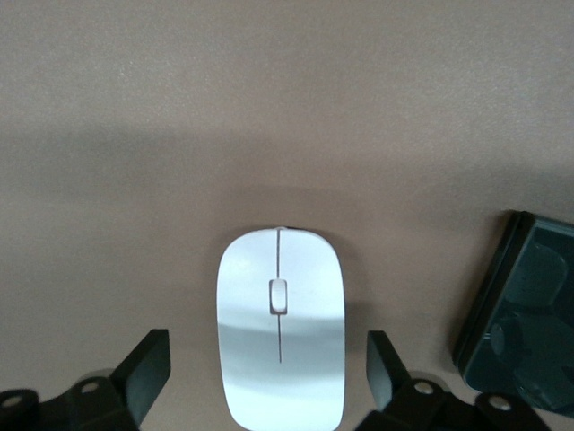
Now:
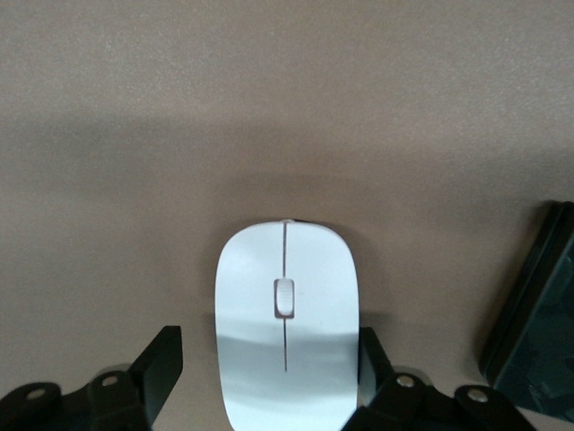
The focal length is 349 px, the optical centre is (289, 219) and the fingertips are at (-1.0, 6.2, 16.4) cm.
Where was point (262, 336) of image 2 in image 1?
[259, 331]
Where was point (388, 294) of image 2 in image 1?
[370, 293]
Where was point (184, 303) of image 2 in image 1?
[186, 303]
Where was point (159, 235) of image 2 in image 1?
[164, 241]
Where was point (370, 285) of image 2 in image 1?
[354, 285]
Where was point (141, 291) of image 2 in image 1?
[147, 292]
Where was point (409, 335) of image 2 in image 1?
[390, 331]
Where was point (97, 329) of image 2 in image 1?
[105, 327]
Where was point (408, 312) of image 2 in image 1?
[388, 310]
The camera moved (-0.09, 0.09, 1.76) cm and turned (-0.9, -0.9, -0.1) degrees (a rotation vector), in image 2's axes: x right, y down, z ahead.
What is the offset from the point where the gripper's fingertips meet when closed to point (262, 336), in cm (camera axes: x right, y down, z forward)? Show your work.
Match in image 1: (259, 331)
Lens distortion: small
With the camera's turn undone = (259, 331) rotated by (0.9, 0.9, 0.1) degrees = (264, 325)
Disparity in y = 325 - 336 = -11 px
Pixels from centre = 325 - 219 = 106 px
Depth = (focal length × move down - pixels from centre × move ahead) / disparity = (349 × 0.09 - 106 × 1.76) / (-11) = (31.41 - 186.56) / (-11) = -155.15 / (-11) = 14.1 cm
Right of the camera = (x - centre x) × depth / focal length = (262 - 289) × 14.1 / 349 = -1.1 cm
Down from the camera = (y - centre y) × depth / focal length = (336 - 219) × 14.1 / 349 = 4.7 cm
From the fingertips = (right, down, depth) - fingertips = (-1.1, 4.7, 14.1) - (-1.0, 6.2, 16.4) = (-0.1, -1.5, -2.3) cm
Would the fingertips close on that exact spot? maybe
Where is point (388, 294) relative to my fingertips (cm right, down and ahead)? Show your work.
Match in image 1: (370, 293)
Lens distortion: small
With the camera's turn undone = (370, 293) rotated by (0.9, 0.9, 0.1) degrees = (375, 288)
Disparity in x = 375 - 388 = -13 px
Pixels from centre = 375 - 289 = 86 px
Depth = (focal length × move right - pixels from centre × move ahead) / disparity = (349 × (-0.09) - 86 × 1.76) / (-13) = (-31.41 - 151.36) / (-13) = -182.77 / (-13) = 14.1 cm
Right of the camera = (x - centre x) × depth / focal length = (388 - 289) × 14.1 / 349 = 4.0 cm
Down from the camera = (y - centre y) × depth / focal length = (294 - 219) × 14.1 / 349 = 3.0 cm
From the fingertips = (right, down, depth) - fingertips = (4.0, 3.0, 14.1) - (-1.0, 6.2, 16.4) = (5.0, -3.2, -2.3) cm
Would the fingertips close on that exact spot? no
